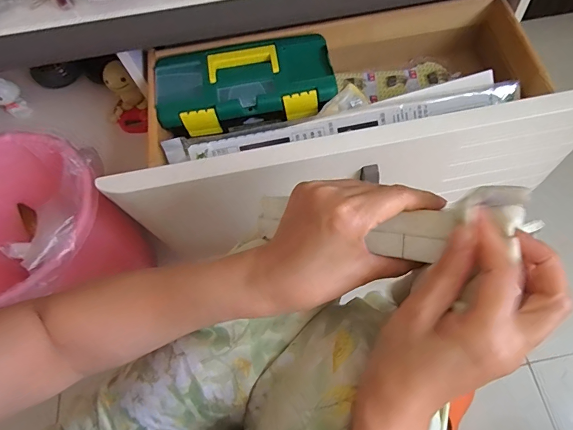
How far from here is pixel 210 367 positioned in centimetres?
32.3

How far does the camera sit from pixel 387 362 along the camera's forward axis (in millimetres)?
223

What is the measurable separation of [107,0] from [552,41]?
1.12 metres

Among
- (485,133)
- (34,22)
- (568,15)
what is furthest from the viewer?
(568,15)

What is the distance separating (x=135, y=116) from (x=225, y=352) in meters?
0.58

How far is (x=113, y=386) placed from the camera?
0.40m

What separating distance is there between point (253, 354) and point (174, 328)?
0.06 meters

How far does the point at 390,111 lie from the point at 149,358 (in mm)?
416

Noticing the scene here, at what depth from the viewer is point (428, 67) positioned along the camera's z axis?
63.2 cm

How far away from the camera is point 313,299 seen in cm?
25.6

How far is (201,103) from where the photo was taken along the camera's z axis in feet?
1.78

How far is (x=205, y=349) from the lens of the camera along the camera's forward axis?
0.32 meters

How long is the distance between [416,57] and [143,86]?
1.447 feet

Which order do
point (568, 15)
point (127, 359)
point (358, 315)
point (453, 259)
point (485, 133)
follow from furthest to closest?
point (568, 15) > point (485, 133) > point (127, 359) > point (358, 315) > point (453, 259)

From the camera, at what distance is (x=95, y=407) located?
1.323 feet

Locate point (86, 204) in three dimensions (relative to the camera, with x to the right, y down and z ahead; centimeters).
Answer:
(-25.5, -1.3, 52.8)

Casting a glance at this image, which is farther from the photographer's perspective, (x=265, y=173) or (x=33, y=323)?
(x=265, y=173)

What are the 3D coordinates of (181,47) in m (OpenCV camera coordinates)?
(-0.153, -0.248, 0.592)

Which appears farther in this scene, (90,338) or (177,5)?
(177,5)

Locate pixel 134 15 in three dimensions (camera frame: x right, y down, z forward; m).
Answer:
(-0.172, -0.228, 0.465)

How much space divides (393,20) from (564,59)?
2.482 ft

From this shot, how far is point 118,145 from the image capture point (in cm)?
77.2

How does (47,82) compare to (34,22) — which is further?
(47,82)
